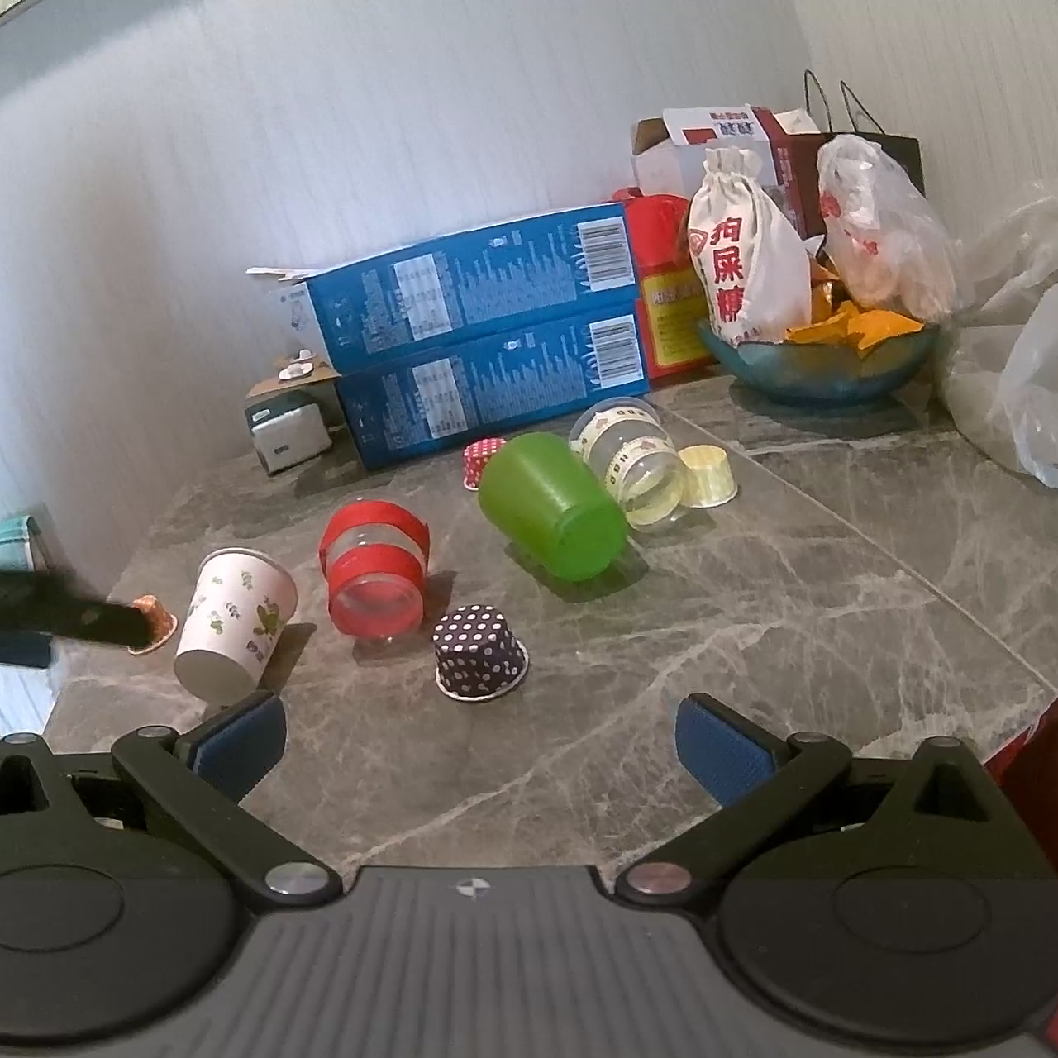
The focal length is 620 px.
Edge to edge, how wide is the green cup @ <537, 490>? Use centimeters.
Approx. 6.2 centimeters.
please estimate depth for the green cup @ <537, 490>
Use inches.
Approx. 14.1 inches.
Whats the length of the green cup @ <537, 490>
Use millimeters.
Approx. 99 millimeters.
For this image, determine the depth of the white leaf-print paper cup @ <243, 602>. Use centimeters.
Approx. 34.7 centimeters.
